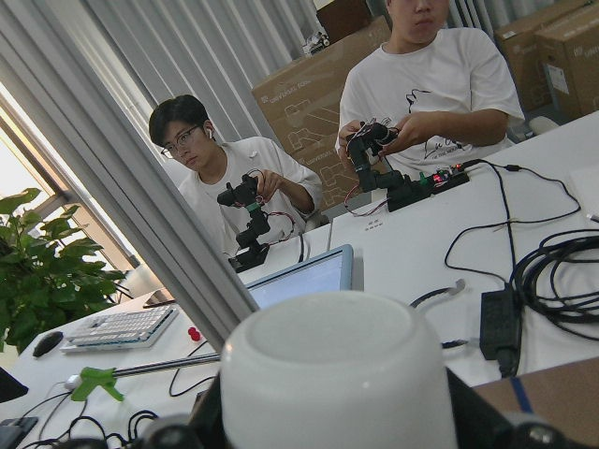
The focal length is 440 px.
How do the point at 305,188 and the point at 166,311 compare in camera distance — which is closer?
the point at 166,311

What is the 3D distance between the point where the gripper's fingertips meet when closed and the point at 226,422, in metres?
0.06

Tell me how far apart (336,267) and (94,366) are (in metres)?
0.72

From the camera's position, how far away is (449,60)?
1326mm

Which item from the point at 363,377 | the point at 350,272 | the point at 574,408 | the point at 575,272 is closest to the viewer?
the point at 363,377

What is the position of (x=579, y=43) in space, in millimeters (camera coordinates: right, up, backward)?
(1392, 907, -2162)

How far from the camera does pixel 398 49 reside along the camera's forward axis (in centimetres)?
137.0

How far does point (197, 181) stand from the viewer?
1516mm

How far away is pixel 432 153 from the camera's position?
4.356ft

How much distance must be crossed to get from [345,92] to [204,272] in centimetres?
121.4

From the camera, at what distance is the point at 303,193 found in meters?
1.45

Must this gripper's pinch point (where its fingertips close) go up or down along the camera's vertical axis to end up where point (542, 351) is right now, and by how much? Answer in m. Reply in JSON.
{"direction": "down", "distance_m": 0.108}

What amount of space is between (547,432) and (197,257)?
345mm

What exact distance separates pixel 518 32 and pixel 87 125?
112.73 inches

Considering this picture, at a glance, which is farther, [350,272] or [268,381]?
[350,272]

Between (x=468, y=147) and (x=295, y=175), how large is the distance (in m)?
0.57

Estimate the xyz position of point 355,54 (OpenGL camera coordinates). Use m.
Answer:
(0.323, 1.024, -2.622)

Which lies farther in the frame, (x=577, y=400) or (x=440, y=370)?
(x=577, y=400)

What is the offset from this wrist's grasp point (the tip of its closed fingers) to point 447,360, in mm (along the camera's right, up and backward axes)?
(200, -140, -471)

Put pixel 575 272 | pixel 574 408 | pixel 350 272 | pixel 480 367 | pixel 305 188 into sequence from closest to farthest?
pixel 574 408
pixel 480 367
pixel 575 272
pixel 350 272
pixel 305 188

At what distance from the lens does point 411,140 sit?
1.25 meters

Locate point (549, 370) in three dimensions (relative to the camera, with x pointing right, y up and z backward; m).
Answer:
(0.264, -0.156, -0.460)

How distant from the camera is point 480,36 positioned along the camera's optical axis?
1.33 meters

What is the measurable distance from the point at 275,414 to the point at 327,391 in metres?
0.01

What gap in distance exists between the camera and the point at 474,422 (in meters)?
0.12

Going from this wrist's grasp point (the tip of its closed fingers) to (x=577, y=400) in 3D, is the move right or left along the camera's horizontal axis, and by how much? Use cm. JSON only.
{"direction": "right", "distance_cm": 25.8}

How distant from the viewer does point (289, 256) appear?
1.13 m
